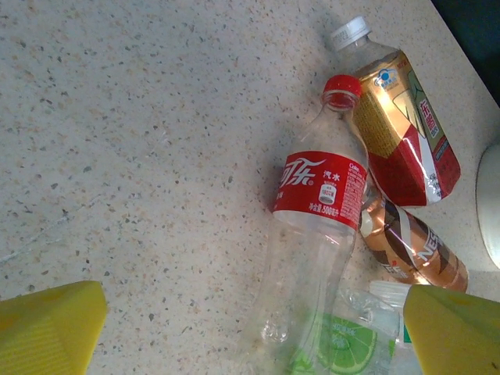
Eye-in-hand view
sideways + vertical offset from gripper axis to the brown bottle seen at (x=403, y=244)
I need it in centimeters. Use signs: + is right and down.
(+13.0, +9.1)

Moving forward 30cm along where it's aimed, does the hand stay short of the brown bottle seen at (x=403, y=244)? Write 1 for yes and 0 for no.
0

